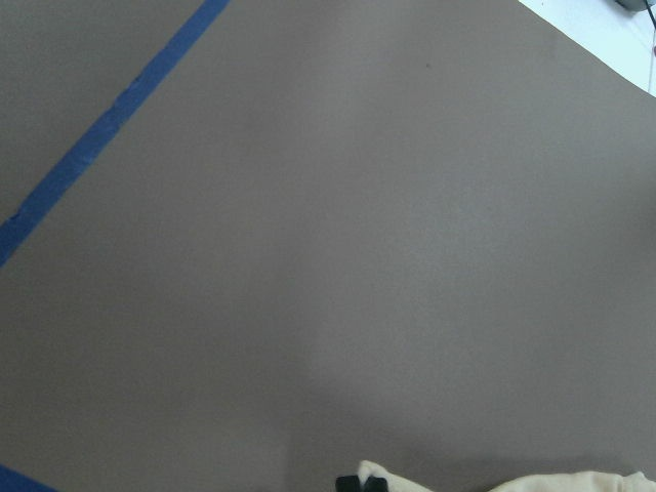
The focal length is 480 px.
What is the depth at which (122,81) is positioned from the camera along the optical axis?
0.221 m

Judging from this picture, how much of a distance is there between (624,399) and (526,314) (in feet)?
0.246

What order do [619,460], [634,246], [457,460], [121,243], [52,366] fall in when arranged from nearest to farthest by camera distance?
1. [52,366]
2. [121,243]
3. [457,460]
4. [619,460]
5. [634,246]

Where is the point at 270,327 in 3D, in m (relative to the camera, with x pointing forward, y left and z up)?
(0.207, 0.025, -0.034)

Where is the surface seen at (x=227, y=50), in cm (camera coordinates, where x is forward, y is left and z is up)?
(24.8, 5.3, 10.3)

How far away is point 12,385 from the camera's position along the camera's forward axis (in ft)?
0.547

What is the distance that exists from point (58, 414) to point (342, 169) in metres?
0.165

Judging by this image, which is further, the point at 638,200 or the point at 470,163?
the point at 638,200

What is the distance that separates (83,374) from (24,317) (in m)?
0.030

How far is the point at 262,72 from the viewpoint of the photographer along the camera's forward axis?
25.2cm

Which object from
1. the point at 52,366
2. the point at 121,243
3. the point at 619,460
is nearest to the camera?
the point at 52,366

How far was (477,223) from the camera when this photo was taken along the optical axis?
0.885ft

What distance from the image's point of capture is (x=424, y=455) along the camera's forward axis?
0.212 meters

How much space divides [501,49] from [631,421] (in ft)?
0.816

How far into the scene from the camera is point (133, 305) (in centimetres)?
19.0

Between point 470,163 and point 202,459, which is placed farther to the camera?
point 470,163

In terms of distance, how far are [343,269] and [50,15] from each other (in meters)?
0.180

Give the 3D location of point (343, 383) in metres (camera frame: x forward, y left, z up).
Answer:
(0.210, -0.007, -0.060)

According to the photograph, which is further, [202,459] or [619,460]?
[619,460]

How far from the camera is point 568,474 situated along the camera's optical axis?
0.769 feet

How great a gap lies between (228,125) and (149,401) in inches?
5.14

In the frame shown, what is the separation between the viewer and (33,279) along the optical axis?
180 millimetres

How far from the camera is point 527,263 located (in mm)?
273
